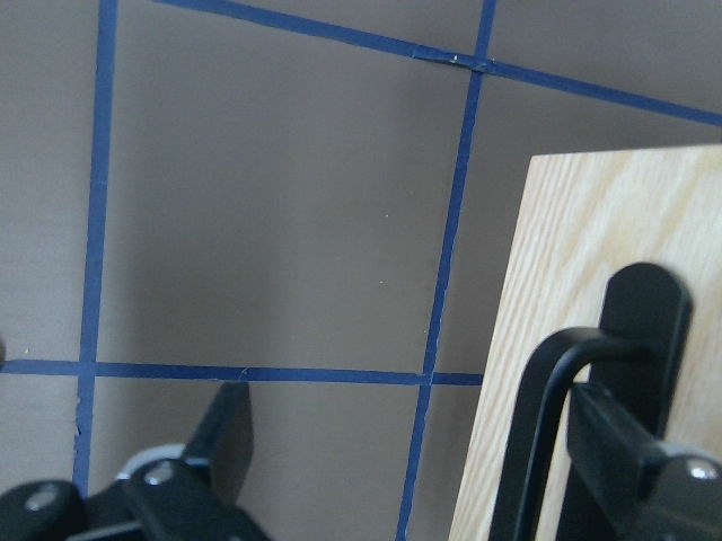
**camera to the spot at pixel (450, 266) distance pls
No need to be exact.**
Roughly 40 cm

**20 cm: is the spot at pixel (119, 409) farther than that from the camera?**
Yes

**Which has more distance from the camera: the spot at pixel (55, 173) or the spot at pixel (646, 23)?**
The spot at pixel (646, 23)

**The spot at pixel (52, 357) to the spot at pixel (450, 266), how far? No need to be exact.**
Roughly 28 cm

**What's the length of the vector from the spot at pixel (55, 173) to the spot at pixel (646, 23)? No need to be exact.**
Roughly 43 cm

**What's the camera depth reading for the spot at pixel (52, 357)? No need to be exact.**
Roughly 33 cm

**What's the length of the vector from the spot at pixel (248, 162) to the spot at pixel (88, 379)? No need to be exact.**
Roughly 18 cm

